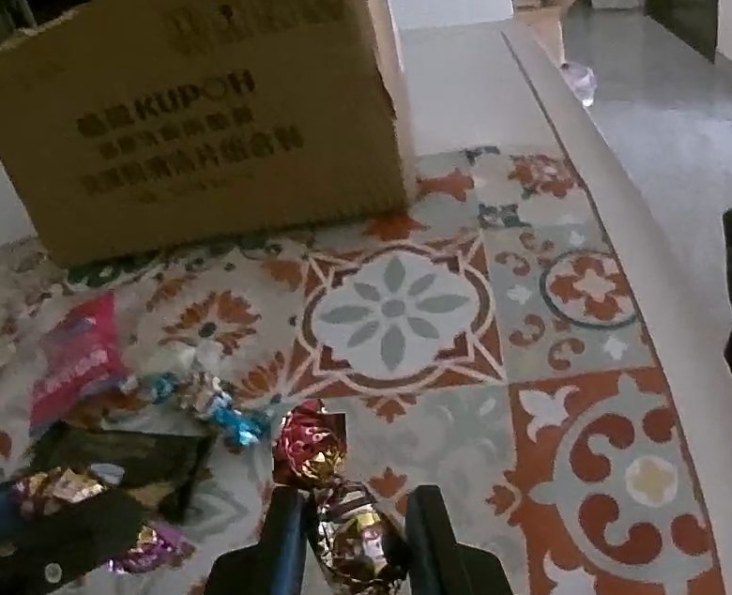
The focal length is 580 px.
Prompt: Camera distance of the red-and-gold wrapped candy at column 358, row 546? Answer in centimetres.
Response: Roughly 10.5 cm from the viewpoint.

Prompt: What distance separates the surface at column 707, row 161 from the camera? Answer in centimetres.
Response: It's about 157.9 cm away.

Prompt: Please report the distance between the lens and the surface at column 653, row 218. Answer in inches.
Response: 10.5 in, roughly.

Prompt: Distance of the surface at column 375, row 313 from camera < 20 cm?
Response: No.

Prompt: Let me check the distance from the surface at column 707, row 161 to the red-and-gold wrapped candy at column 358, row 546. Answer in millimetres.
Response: Around 1894 mm.

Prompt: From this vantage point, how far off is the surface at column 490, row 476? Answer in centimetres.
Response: 18.6 cm, roughly.

